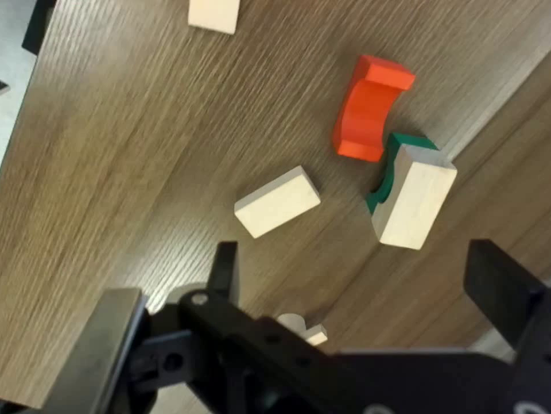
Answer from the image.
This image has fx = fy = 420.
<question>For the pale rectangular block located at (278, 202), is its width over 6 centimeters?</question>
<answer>no</answer>
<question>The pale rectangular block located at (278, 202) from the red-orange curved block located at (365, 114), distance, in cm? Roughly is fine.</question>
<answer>~9 centimeters</answer>
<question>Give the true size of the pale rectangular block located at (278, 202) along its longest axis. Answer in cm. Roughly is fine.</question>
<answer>~6 centimeters</answer>
